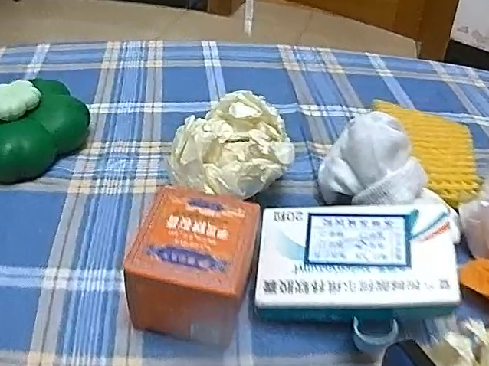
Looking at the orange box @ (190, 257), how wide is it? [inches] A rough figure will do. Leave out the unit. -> 2
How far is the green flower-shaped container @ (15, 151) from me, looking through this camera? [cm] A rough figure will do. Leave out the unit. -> 26
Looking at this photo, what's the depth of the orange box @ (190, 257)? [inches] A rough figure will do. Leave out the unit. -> 7
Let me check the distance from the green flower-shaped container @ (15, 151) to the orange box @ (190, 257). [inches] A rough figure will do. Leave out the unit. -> 6
